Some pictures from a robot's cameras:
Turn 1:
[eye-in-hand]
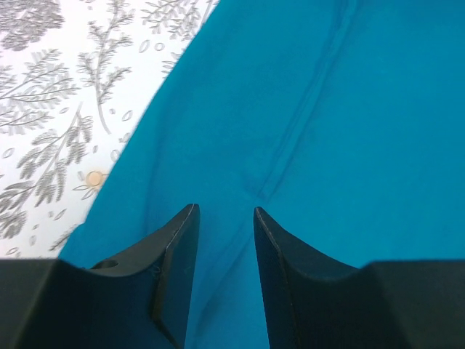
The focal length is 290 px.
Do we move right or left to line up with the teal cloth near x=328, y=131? Right
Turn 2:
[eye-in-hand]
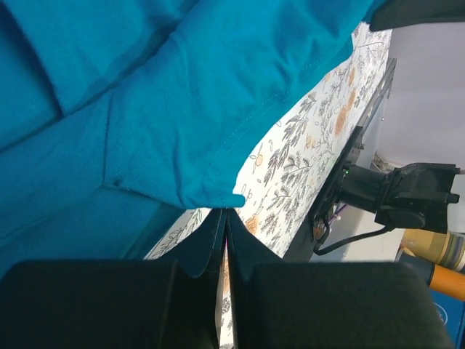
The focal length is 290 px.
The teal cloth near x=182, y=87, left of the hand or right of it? Left
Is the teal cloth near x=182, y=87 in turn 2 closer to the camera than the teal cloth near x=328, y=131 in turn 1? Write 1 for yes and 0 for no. 1
